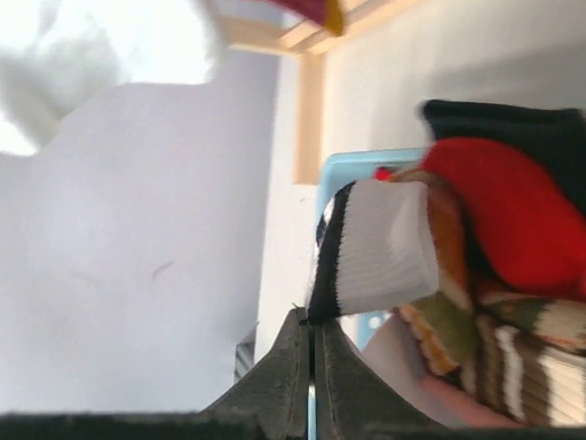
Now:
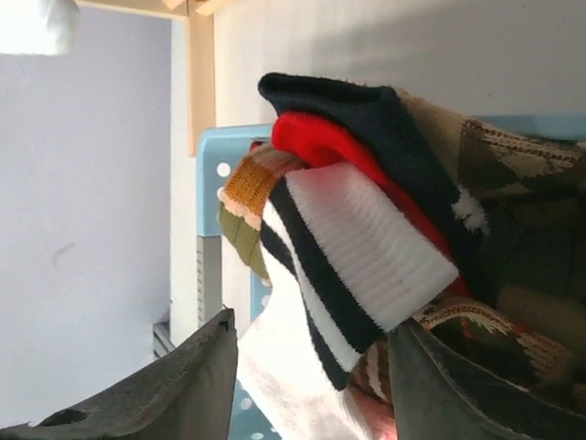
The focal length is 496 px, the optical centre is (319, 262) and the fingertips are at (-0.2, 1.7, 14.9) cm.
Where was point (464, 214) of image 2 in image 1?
out of view
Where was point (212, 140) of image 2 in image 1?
[338, 164]
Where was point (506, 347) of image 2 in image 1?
out of view
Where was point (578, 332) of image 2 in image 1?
out of view
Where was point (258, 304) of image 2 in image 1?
[366, 327]
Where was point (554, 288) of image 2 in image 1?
out of view
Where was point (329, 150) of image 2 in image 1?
[492, 170]
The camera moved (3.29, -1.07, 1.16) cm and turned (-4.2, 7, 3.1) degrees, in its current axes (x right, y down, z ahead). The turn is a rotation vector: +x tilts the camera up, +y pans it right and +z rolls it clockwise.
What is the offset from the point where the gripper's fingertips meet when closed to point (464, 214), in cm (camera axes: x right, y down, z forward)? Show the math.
Same point in image 1: out of view, so can't triangulate
Depth by eye ≈ 14.2 cm
Right of the camera = (x - centre x) · depth / focal length = (464 - 319) · 14.2 / 496 = 4.2 cm
Down from the camera = (y - centre y) · depth / focal length = (214 - 262) · 14.2 / 496 = -1.4 cm
Offset = (right, down, depth) - fingertips = (4.2, -1.4, 14.2) - (-0.2, 1.7, 14.9) = (4.4, -3.1, -0.7) cm
Between the fingers? no
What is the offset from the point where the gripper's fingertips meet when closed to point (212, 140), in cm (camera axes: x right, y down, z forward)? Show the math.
Same point in image 1: (338, 164)
Lens distortion: small
With the camera's turn undone = (338, 164) rotated by (4.2, -7, -3.1) degrees = (271, 126)
Parallax in x = 271 - 212 = 59 px
Pixels from centre = 271 - 319 = -48 px
Depth = (focal length · move right - pixels from centre · move ahead) / parallax = (496 · 3.29 - (-48) · 1.16) / 59 = (1631.84 - (-55.68)) / 59 = 1687.52 / 59 = 28.6 cm
Right of the camera = (x - centre x) · depth / focal length = (212 - 319) · 28.6 / 496 = -6.2 cm
Down from the camera = (y - centre y) · depth / focal length = (140 - 262) · 28.6 / 496 = -7.0 cm
Offset = (right, down, depth) - fingertips = (-6.2, -7.0, 28.6) - (-0.2, 1.7, 14.9) = (-6.0, -8.7, 13.7) cm
Between the fingers? no
